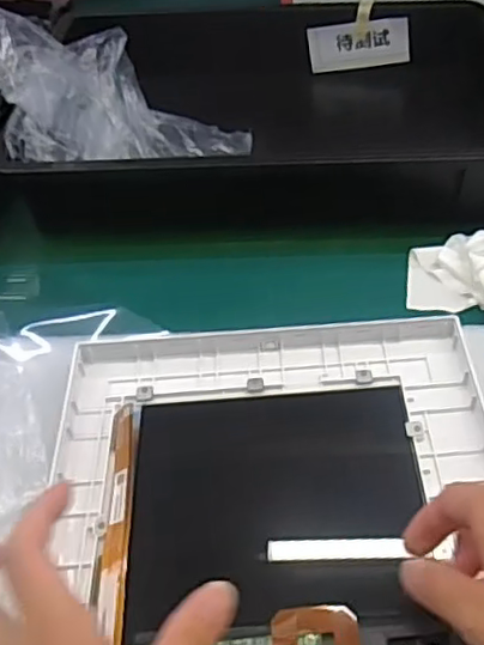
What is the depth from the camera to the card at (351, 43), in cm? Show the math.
Edges: (308, 52), (409, 39)
True size across the line of sight ≈ 10.9 cm
Size in pixels = √((409 − 308)² + (52 − 39)²) = 102 px
Focal length ≈ 730 px
Distance from the camera = focal length × true size ÷ size in pixels = 730 × 10.9 ÷ 102 = 78.0 cm
